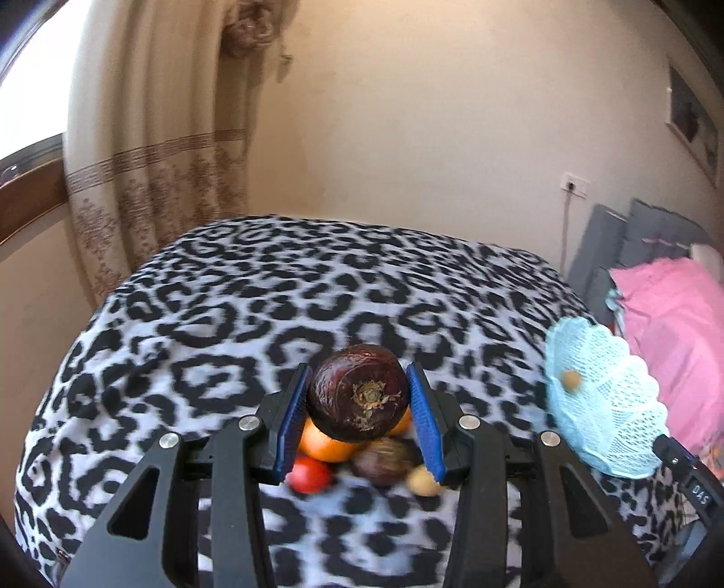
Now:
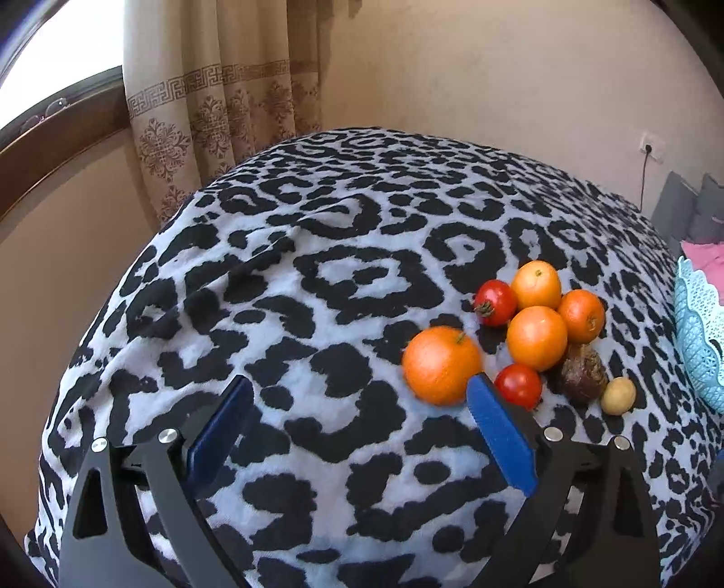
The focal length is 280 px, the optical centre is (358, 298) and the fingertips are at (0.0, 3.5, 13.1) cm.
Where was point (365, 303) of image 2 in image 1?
[212, 402]
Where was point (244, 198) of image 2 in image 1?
[142, 306]
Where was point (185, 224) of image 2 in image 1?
[101, 328]
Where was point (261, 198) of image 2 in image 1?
[154, 305]
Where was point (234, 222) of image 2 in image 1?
[134, 328]
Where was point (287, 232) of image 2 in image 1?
[165, 343]
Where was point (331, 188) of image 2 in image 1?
[206, 296]
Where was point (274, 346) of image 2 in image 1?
[154, 430]
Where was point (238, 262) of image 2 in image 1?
[133, 366]
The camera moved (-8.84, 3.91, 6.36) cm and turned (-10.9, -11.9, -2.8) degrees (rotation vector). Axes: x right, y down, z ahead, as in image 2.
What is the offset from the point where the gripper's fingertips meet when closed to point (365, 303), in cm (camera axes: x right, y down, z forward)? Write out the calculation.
In image 1: (212, 402)
Lens distortion: too large to triangulate
Depth by eye ≈ 17.5 cm
Right of the camera = (x - centre x) * depth / focal length = (365 - 358) * 17.5 / 280 = 0.4 cm
Down from the camera = (y - centre y) * depth / focal length = (303 - 298) * 17.5 / 280 = 0.3 cm
From the fingertips = (right, down, depth) - fingertips = (0.4, 0.3, 17.5) - (0.0, 3.5, 13.1) = (0.4, -3.2, 4.4) cm
Between the fingers? no
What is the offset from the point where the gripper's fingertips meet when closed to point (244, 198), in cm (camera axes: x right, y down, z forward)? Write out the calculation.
In image 1: (142, 306)
Lens distortion: too large to triangulate
Depth by eye ≈ 23.7 cm
Right of the camera ≈ -10.8 cm
Down from the camera ≈ -9.5 cm
From the fingertips = (right, down, depth) - fingertips = (-10.8, -9.5, 23.7) - (0.0, 3.5, 13.1) = (-10.8, -13.0, 10.6) cm
Between the fingers? no
